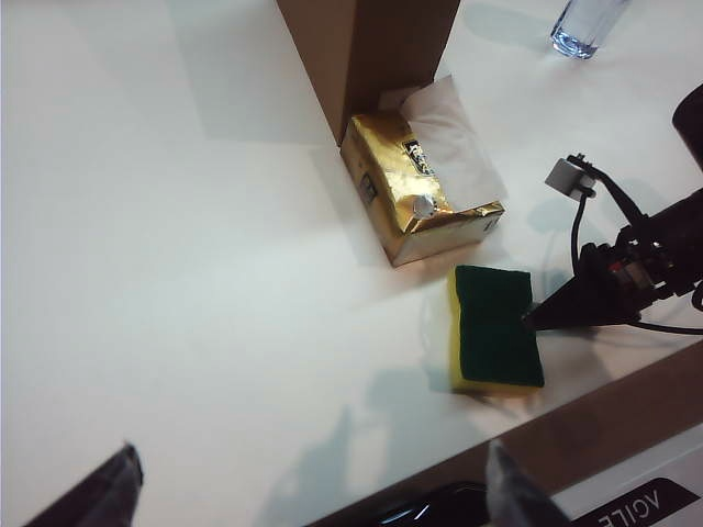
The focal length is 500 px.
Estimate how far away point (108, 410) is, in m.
0.371
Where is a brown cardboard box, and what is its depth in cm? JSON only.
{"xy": [363, 48], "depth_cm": 40.7}
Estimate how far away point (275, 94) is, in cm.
53.1
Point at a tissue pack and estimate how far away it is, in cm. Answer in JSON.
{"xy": [415, 222], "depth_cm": 41.9}
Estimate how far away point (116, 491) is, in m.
0.084
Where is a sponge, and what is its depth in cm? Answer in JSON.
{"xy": [494, 361], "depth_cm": 40.2}
